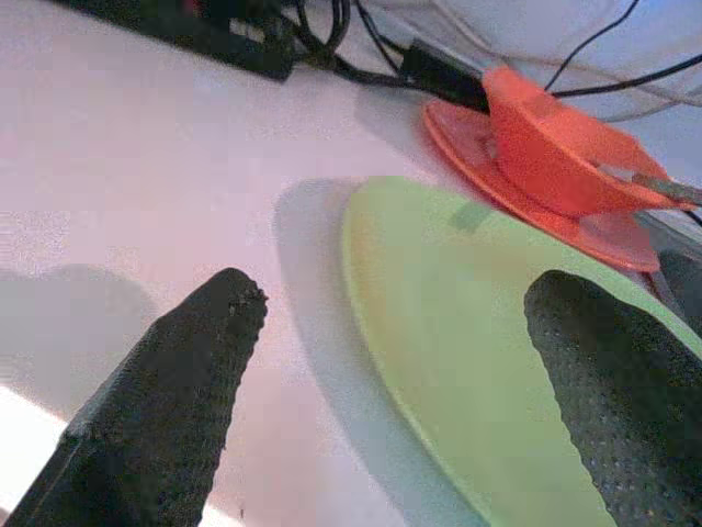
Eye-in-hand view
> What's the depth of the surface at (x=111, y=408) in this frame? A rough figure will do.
Roughly 6 cm.
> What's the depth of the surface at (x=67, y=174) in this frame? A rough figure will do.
Roughly 17 cm.
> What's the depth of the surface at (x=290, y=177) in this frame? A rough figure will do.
Roughly 24 cm.
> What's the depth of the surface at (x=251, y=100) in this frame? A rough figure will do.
Roughly 29 cm.
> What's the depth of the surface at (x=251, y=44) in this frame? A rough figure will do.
Roughly 31 cm.
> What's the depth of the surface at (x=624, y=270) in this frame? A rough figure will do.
Roughly 36 cm.
